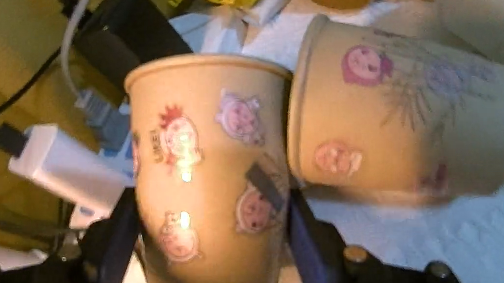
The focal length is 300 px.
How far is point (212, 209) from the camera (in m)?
0.09
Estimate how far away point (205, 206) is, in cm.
8.7
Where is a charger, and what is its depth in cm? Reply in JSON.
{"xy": [126, 34], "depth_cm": 15.1}
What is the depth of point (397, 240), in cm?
10.3
